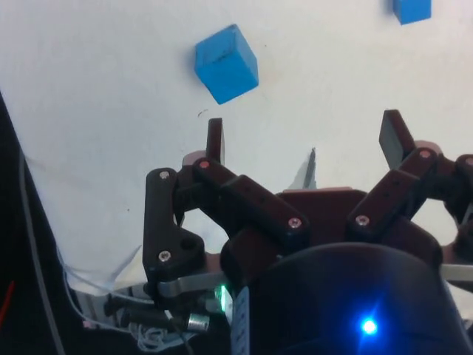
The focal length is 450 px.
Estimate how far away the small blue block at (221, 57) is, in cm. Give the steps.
Real span ≈ 6.6 cm
Endpoints: (210, 36), (241, 93)
Span in pixels = sqrt((241 - 210)^2 + (93 - 36)^2) = 65 px
Distance from the camera = focal length * real span / span in pixels = 450 * 6.6 / 65 = 45.7 cm
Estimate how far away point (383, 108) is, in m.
0.543
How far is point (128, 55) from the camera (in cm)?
48.4
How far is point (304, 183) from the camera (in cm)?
63.5
